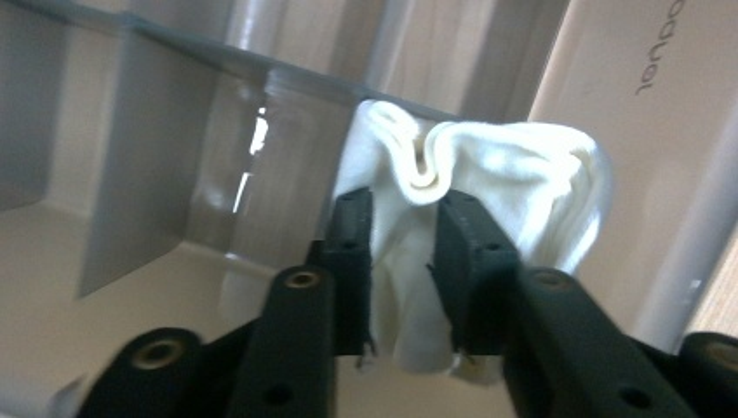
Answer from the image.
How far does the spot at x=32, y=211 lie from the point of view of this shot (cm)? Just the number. 14.3
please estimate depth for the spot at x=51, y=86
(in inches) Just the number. 5.5
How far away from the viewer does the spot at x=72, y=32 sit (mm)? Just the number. 140
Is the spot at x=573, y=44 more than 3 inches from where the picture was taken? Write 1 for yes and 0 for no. 1
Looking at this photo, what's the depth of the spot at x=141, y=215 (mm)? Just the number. 120
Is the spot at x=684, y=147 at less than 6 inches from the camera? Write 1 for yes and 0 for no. 1
